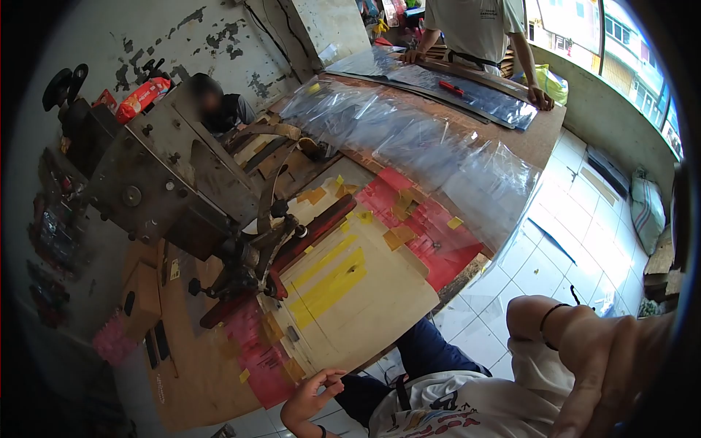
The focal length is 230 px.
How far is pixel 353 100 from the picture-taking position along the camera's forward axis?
738 mm

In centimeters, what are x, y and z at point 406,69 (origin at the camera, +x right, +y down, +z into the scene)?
(26.6, -63.7, 80.5)

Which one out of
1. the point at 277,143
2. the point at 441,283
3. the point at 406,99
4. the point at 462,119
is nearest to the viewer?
the point at 441,283

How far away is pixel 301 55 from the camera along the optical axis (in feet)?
4.205

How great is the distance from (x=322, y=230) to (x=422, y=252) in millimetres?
209

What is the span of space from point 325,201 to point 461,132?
422 millimetres

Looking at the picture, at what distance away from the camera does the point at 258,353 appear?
1.342 ft

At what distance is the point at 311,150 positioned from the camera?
26.07 inches

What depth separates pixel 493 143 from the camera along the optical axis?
0.474 m

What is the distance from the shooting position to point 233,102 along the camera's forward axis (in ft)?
3.345

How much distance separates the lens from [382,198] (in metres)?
0.525

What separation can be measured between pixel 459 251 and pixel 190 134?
607 mm

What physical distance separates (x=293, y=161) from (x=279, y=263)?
393 mm

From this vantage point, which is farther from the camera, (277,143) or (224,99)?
(224,99)

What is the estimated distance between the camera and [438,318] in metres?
1.058

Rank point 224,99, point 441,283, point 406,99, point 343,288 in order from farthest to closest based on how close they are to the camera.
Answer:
point 224,99
point 406,99
point 343,288
point 441,283

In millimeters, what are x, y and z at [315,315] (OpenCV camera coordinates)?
(-61, 204, 421)

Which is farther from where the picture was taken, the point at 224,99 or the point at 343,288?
the point at 224,99

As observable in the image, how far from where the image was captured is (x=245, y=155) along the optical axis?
0.875m

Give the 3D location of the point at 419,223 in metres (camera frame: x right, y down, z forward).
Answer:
(0.153, 0.017, 0.453)

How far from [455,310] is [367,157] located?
0.976m

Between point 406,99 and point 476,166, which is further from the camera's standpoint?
point 406,99

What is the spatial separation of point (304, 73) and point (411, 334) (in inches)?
65.87
